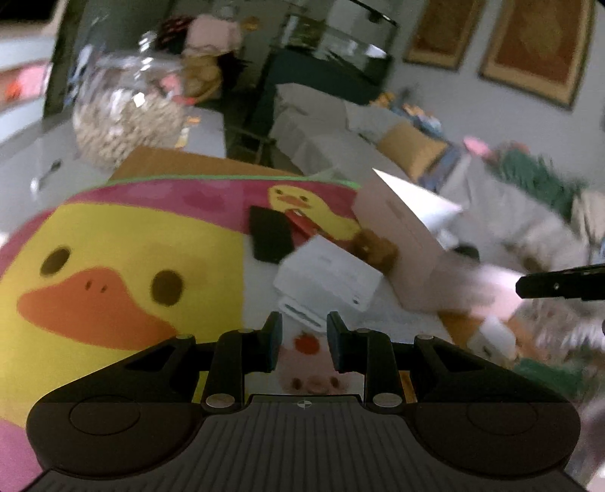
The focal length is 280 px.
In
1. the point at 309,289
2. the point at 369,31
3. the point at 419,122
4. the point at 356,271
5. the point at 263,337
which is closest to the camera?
the point at 263,337

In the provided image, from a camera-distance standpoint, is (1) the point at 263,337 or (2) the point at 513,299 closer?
(1) the point at 263,337

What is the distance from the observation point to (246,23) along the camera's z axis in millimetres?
3668

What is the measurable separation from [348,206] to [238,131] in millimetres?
1872

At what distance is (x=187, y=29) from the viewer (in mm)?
1692

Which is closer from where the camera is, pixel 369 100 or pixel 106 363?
pixel 106 363

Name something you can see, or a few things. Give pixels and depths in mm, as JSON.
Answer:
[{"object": "black case", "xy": [270, 234], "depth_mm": 270}, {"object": "brown toy", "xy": [372, 245], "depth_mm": 285}, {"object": "pink bin", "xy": [401, 234], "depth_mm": 284}, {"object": "duck-print mat", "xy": [124, 242], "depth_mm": 185}]

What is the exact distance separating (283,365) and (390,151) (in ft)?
5.088

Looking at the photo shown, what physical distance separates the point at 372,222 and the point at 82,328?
12.53 inches

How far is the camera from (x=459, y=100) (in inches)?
57.01

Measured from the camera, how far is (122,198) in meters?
0.227

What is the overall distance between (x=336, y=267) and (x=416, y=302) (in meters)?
0.090

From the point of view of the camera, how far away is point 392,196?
0.316m

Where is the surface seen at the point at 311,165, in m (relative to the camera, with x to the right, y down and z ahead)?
(0.031, -0.385, 1.236)

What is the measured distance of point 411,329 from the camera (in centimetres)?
23.3

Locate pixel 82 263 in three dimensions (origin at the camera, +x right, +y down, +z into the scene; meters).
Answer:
(-0.151, 0.008, 0.151)

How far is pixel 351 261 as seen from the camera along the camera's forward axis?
0.785 ft

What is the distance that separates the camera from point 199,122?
0.996 m
